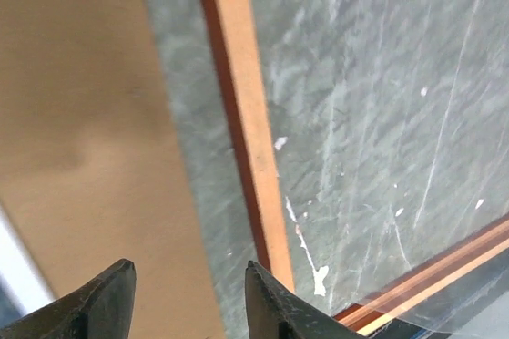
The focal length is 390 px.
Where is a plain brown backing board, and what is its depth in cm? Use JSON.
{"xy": [40, 68], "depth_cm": 15.4}
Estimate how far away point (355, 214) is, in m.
0.289
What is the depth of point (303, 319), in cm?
8.8
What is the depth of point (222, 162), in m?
0.218
